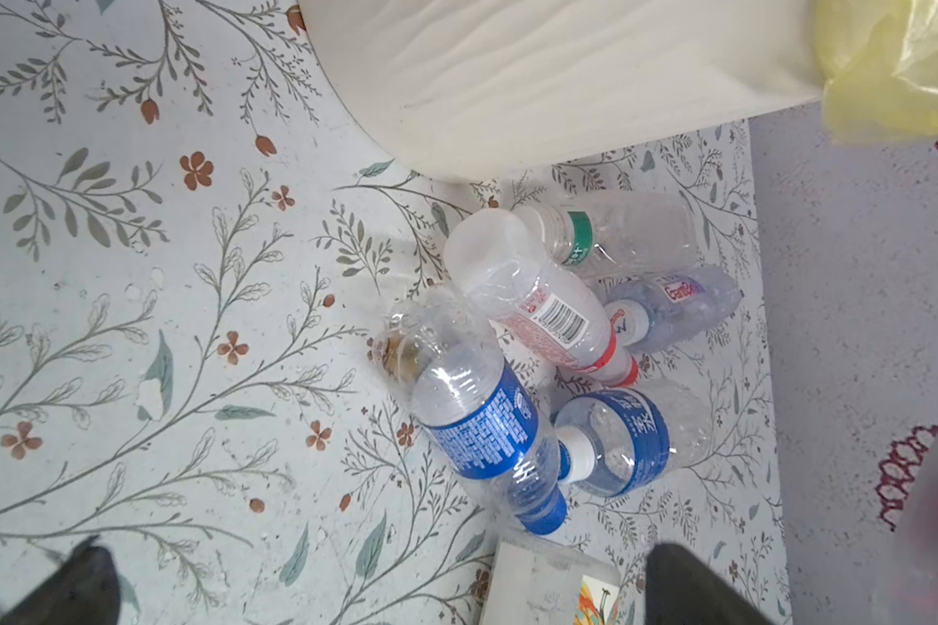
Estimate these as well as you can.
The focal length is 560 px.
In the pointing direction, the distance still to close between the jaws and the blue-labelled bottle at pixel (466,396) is 0.156 metres.
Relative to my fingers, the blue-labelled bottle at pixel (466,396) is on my right.
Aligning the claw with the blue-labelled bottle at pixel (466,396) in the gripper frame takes 0.040 metres right and 0.093 metres down.
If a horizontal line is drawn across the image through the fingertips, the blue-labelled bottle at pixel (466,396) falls above it.
